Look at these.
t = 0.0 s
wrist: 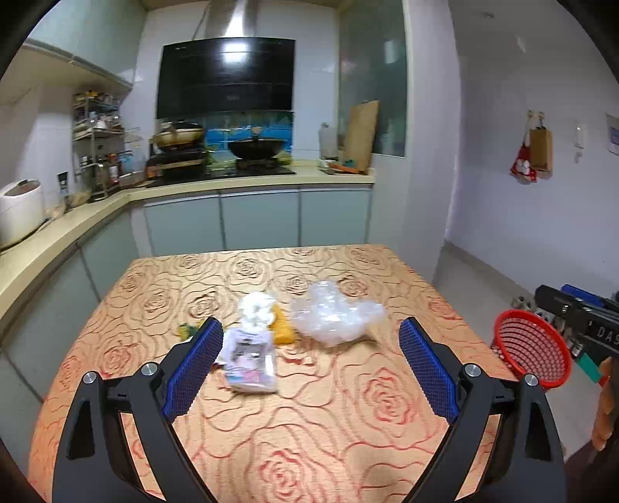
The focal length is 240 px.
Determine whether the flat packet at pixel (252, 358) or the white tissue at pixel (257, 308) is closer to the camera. That's the flat packet.
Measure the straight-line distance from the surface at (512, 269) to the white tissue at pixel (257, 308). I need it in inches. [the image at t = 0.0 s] approx 87.2 in
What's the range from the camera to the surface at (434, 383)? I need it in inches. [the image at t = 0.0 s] About 2.7 in.
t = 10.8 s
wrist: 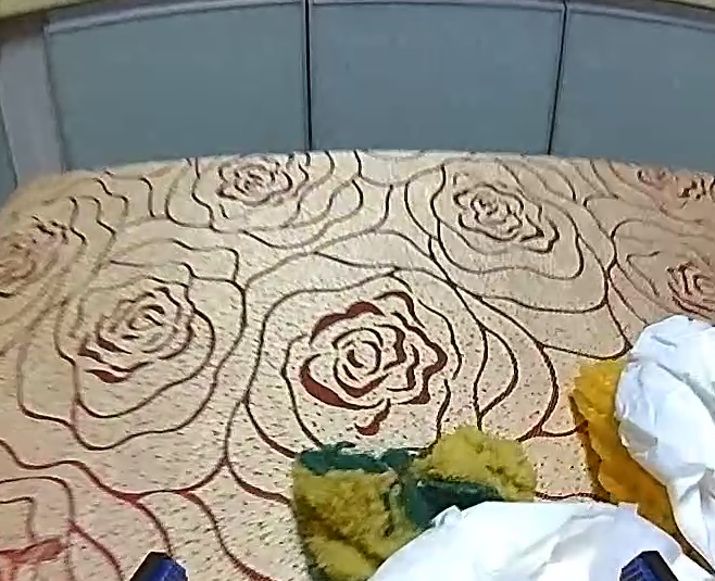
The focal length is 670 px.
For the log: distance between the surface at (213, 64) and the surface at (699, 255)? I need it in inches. It comes to 28.4 in.
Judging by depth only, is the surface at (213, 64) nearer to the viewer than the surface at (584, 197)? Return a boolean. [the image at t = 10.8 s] False
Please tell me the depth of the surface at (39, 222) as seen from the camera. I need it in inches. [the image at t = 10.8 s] The surface at (39, 222) sits about 14.4 in away.
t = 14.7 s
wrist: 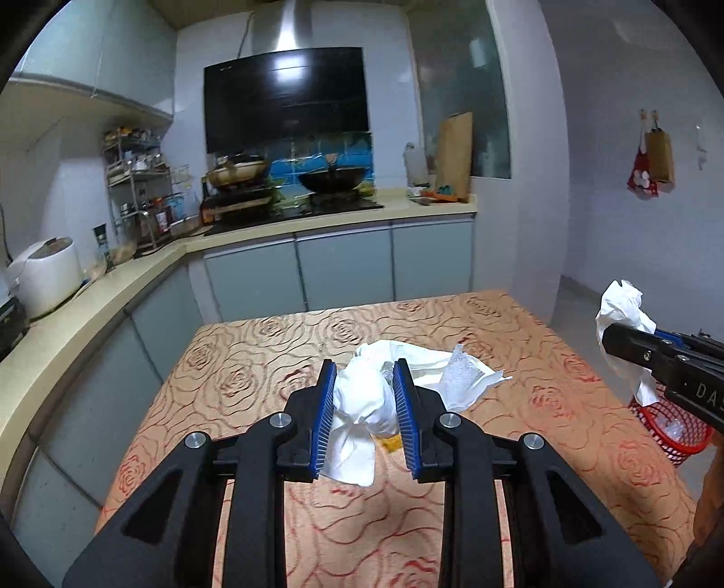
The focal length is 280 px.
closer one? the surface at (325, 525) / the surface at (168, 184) Closer: the surface at (325, 525)
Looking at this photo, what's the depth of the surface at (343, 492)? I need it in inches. About 8.3 in from the camera.
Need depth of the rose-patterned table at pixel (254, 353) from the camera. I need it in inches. 16.7 in.
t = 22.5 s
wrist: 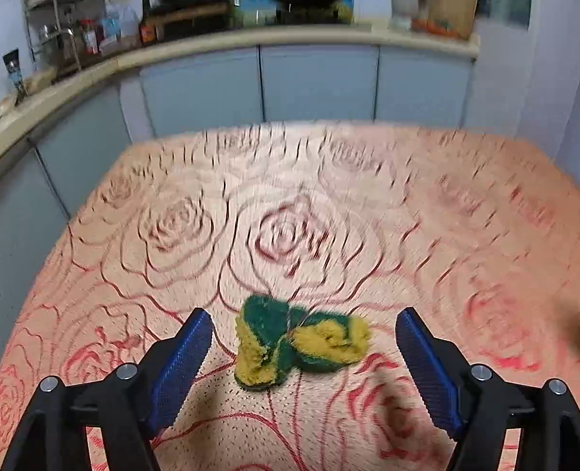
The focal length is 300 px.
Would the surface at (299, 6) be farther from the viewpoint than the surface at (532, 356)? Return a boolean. True
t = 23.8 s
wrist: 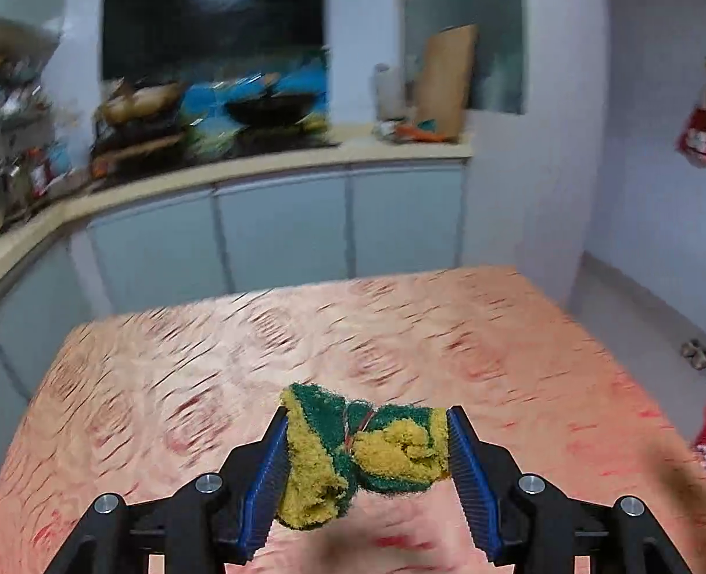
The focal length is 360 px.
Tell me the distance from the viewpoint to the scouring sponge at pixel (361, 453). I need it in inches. It's 3.9 in away.
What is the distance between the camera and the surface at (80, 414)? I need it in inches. It's 10.3 in away.
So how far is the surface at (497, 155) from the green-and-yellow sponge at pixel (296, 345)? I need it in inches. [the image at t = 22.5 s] ~14.6 in
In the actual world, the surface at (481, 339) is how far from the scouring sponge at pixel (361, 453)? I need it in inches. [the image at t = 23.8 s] approx 11.1 in
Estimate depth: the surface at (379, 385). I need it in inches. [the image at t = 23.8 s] Depth: 11.7 in.
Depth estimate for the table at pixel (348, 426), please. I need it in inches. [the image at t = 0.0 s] About 7.5 in.
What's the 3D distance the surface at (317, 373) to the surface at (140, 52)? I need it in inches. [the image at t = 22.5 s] Looks like 35.8 in.
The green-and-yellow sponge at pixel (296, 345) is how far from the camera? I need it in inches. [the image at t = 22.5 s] Roughly 5.2 in from the viewpoint.
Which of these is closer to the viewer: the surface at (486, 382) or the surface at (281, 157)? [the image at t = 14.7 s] The surface at (486, 382) is closer.
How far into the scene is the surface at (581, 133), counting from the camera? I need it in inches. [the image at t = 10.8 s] It's about 38.4 in away.
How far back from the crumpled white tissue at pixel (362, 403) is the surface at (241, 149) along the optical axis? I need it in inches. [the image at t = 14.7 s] About 41.9 in.
